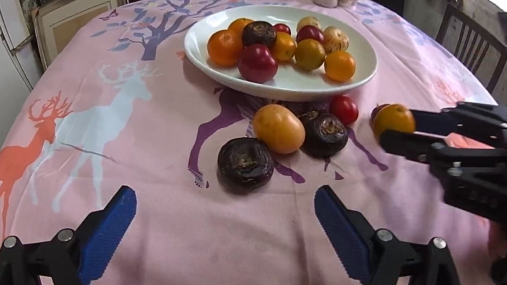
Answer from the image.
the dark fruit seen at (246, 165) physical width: 1.6 inches
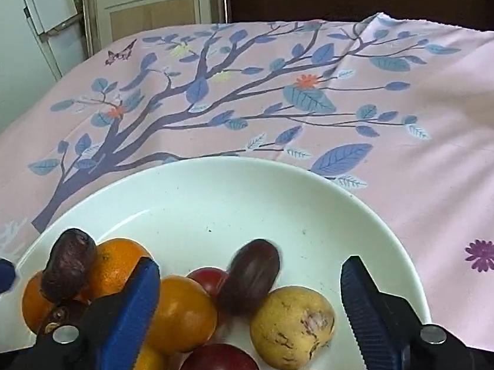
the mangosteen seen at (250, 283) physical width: 0.9 inches
